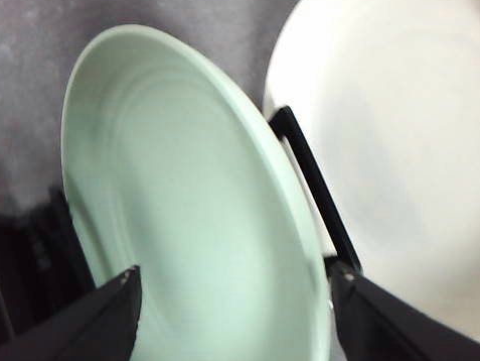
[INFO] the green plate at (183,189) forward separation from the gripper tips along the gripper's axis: 3.8 inches
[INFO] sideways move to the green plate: left: 1.0 inches
